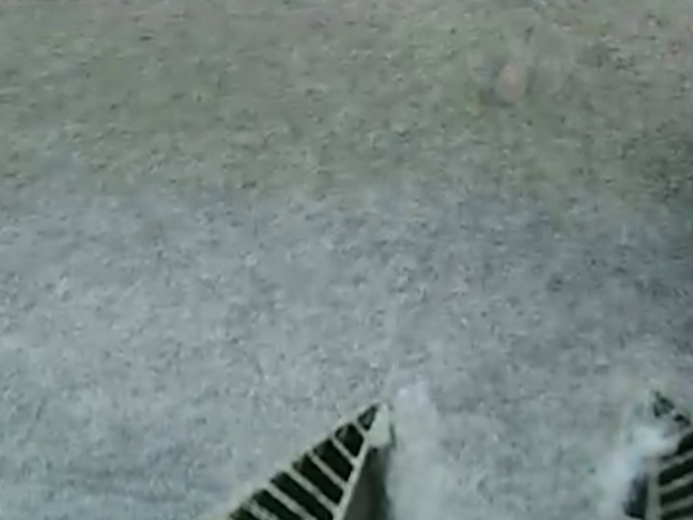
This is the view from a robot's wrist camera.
How far away from the viewer does the spot at pixel (x=380, y=29) sit?
(1) 888 millimeters (2) 618 millimeters (3) 430 millimeters (4) 1275 millimeters
-> (3) 430 millimeters
Which has the lower depth value, the spot at pixel (x=476, y=368) or the spot at pixel (x=166, y=18)?
(1) the spot at pixel (x=166, y=18) (2) the spot at pixel (x=476, y=368)
-> (2) the spot at pixel (x=476, y=368)
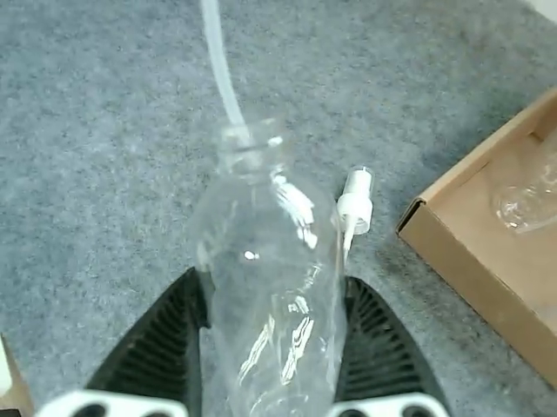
How far away from the viewer does the spot at pixel (x=276, y=359) sit?
(1) 43 millimeters (2) 126 millimeters (3) 73 millimeters (4) 25 millimeters
-> (2) 126 millimeters
Which has the lower depth value, the spot at pixel (x=452, y=363) or the spot at pixel (x=132, y=61)?
(1) the spot at pixel (x=452, y=363) (2) the spot at pixel (x=132, y=61)
-> (1) the spot at pixel (x=452, y=363)
